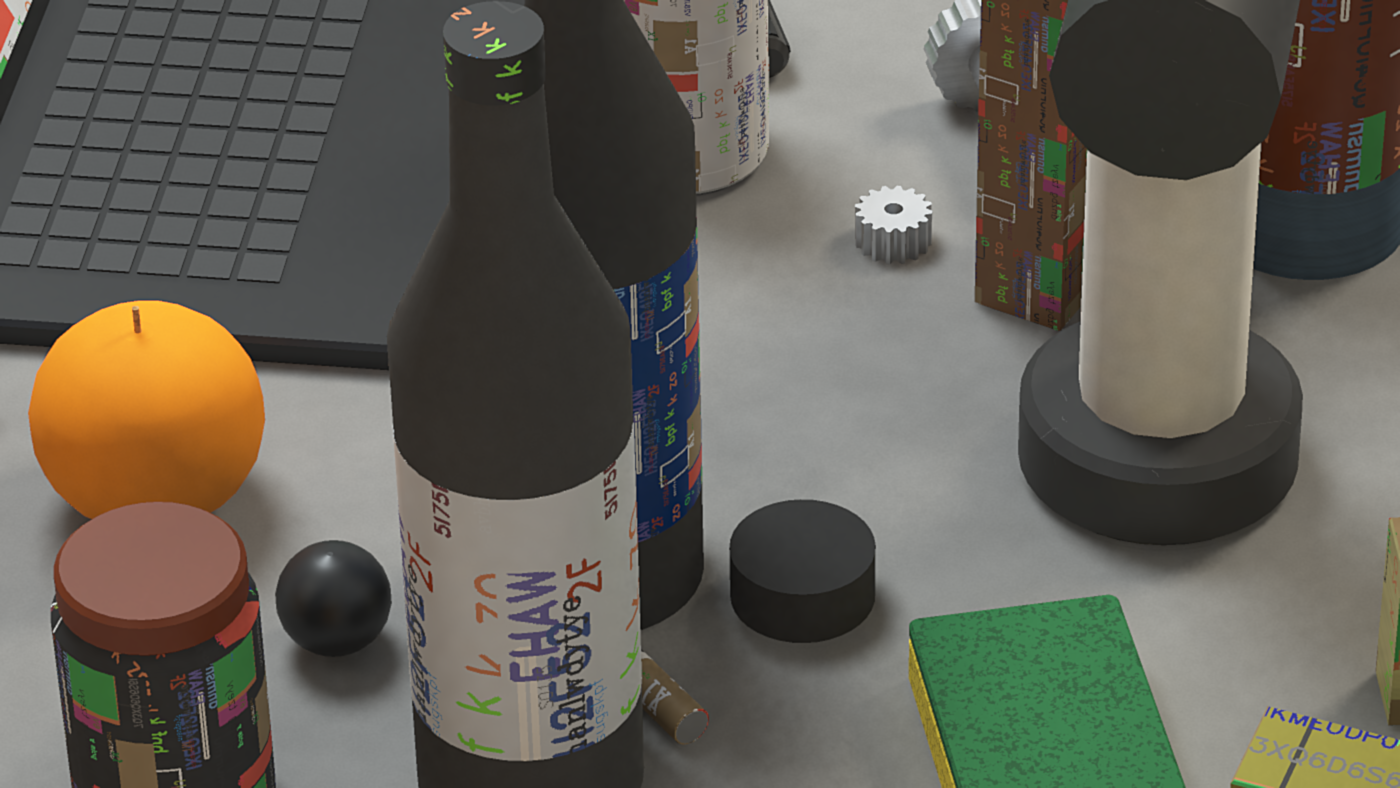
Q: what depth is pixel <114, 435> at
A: 5.8ft
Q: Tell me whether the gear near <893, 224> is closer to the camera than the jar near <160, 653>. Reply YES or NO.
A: NO
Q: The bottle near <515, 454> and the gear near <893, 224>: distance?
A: 1.2ft
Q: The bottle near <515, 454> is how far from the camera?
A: 5.2ft
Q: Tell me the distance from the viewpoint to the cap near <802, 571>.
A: 5.8ft
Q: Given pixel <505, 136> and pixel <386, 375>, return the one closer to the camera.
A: pixel <505, 136>
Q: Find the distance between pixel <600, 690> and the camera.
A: 5.5ft
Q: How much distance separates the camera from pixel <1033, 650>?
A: 5.7ft
